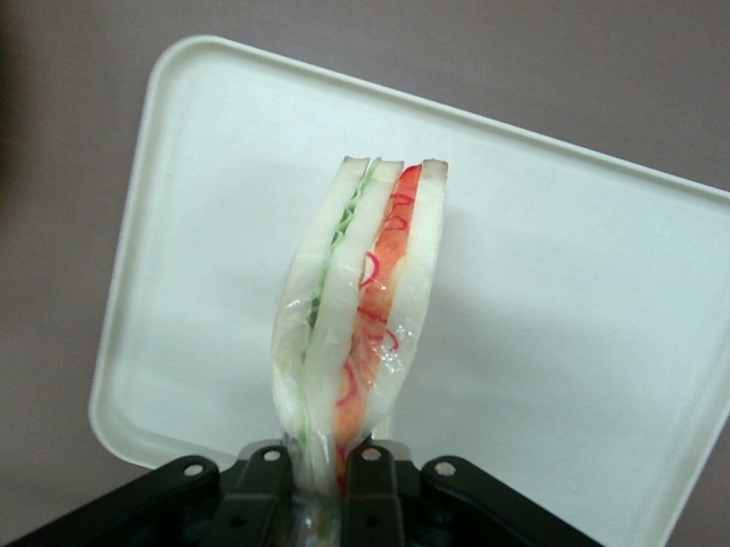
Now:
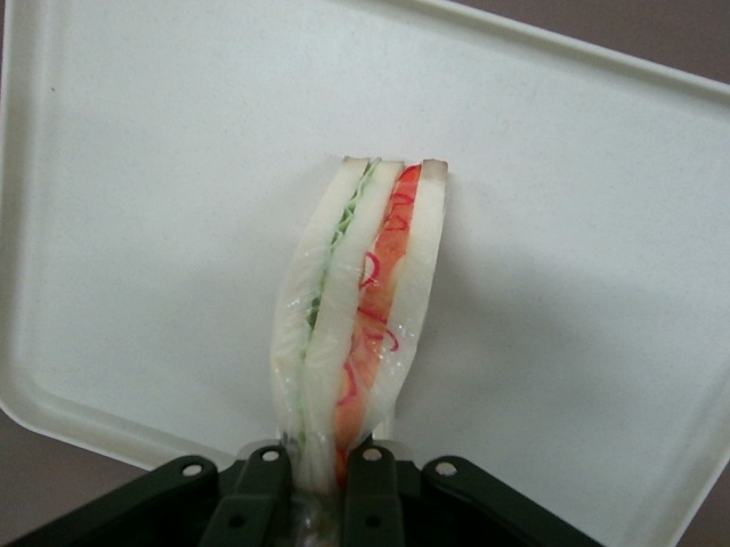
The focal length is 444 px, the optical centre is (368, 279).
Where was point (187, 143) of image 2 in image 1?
[280, 217]
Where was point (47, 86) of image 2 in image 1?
[165, 173]
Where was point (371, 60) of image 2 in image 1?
[429, 157]
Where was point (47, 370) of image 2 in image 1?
[141, 408]
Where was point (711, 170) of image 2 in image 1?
[680, 236]
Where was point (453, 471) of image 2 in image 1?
on the gripper
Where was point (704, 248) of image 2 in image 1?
[679, 293]
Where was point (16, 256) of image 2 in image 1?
[125, 311]
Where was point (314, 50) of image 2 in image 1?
[385, 149]
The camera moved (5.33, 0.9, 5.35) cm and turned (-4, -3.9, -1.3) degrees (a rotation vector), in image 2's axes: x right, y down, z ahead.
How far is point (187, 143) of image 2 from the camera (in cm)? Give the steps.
In image 1: (280, 217)
Lens distortion: small
With the camera's turn undone = (280, 217) rotated by (4, 3.9, 1.3) degrees = (312, 184)
Disparity in x = 312 − 187 = 125 px
Pixels from centre = 312 − 368 = -56 px
Depth = (focal length × move right − pixels from centre × move ahead) ÷ disparity = (444 × 5.33 − (-56) × 5.35) ÷ 125 = (2366.52 − (-299.6)) ÷ 125 = 2666.12 ÷ 125 = 21.3 cm
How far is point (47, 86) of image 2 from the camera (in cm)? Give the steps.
In image 1: (165, 173)
Lens distortion: small
With the camera's turn undone = (165, 173) rotated by (4, 3.9, 1.3) degrees = (200, 139)
Disparity in x = 200 − 47 = 153 px
Pixels from centre = 200 − 368 = -168 px
Depth = (focal length × move right − pixels from centre × move ahead) ÷ disparity = (444 × 5.33 − (-168) × 5.35) ÷ 153 = (2366.52 − (-898.8)) ÷ 153 = 3265.32 ÷ 153 = 21.3 cm
